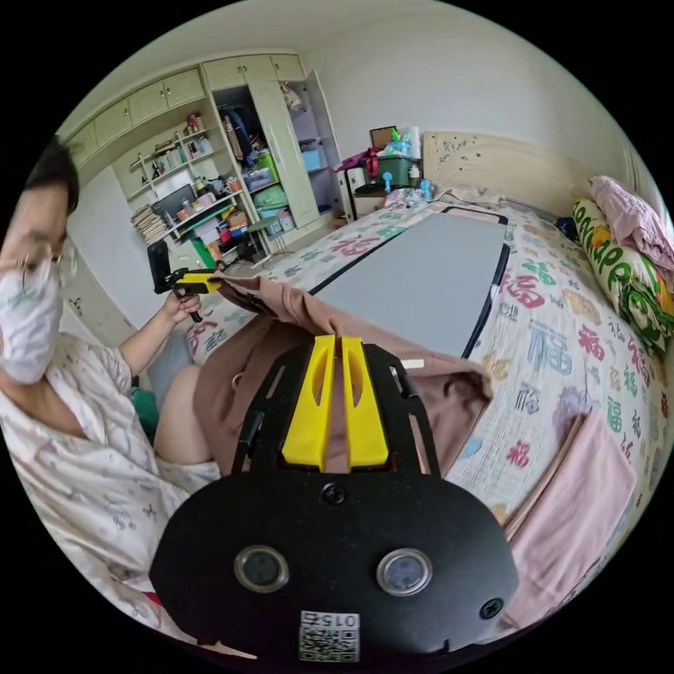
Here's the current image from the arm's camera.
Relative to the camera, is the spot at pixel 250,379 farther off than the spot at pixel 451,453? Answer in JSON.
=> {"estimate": true}
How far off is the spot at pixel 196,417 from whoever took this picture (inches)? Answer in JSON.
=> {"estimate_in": 17.7}
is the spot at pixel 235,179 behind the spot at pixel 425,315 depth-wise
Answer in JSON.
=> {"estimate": true}
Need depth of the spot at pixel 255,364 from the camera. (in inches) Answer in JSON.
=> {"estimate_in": 18.4}
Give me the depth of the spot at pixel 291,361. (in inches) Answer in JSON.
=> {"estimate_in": 3.9}
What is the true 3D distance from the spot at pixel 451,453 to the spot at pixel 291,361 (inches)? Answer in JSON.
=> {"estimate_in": 12.8}
